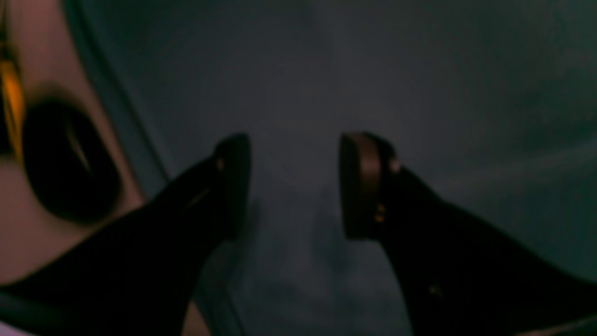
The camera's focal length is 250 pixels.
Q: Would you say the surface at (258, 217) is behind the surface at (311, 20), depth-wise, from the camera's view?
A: Yes.
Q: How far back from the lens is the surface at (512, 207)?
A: 166mm.
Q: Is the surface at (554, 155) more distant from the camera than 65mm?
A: Yes.
